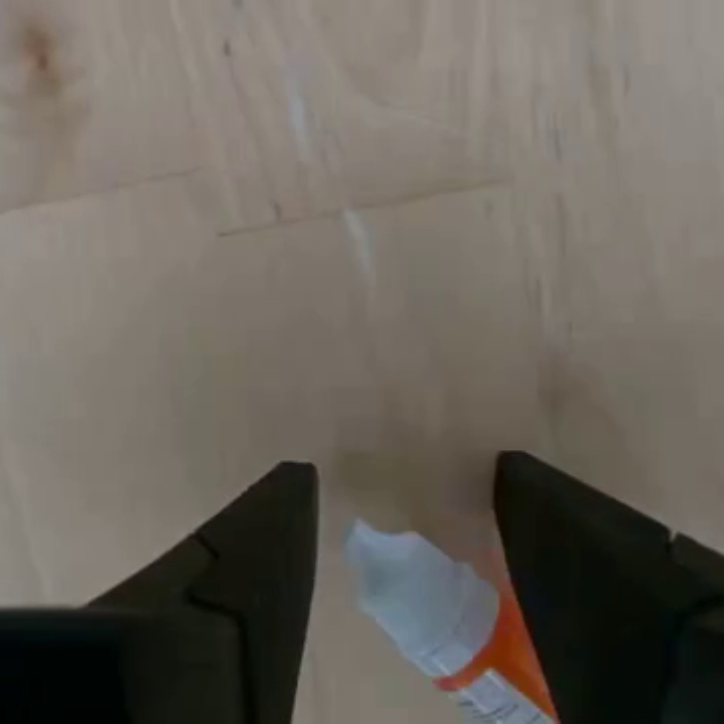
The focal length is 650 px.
- In the camera on the hand, the orange bottle located at (x=441, y=614) is how much up or down from the gripper center line? A rough figure will do.
- Down 2 cm
- What is the distance between the camera and the orange bottle located at (x=441, y=614)? A rough figure will do.
- 10 cm
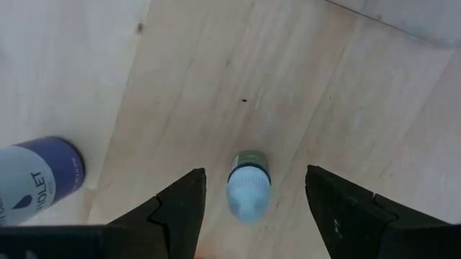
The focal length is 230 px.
- What is the distance between the camera and the violet-labelled bottle located at (x=36, y=183)? A rough figure will do.
- 10 cm
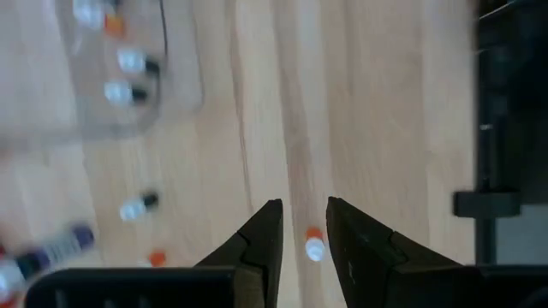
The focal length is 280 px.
- What is the distance between the camera and the orange-capped bottle located at (x=314, y=248)? A rough figure will do.
- 27 cm
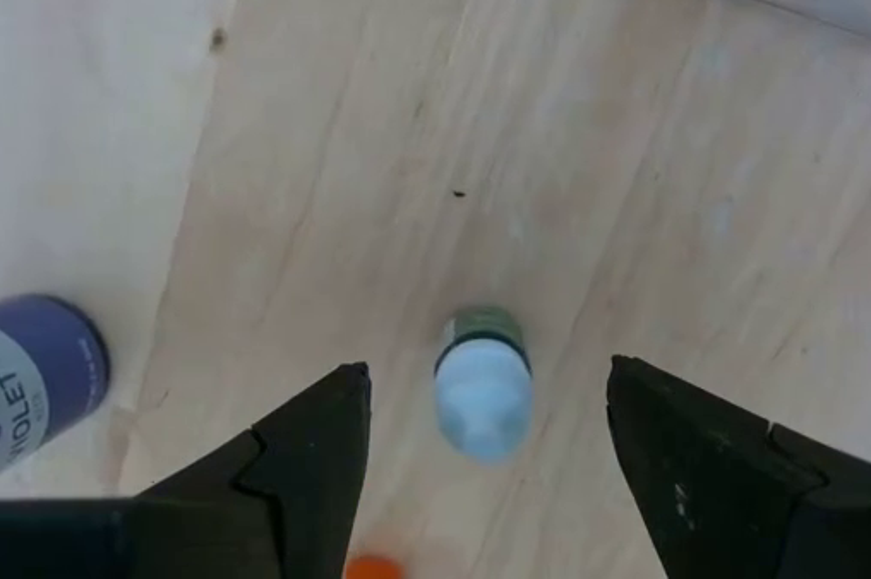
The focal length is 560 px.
- What is the distance between the camera and the small bottle located at (x=482, y=382)? A rough figure will do.
- 9 cm
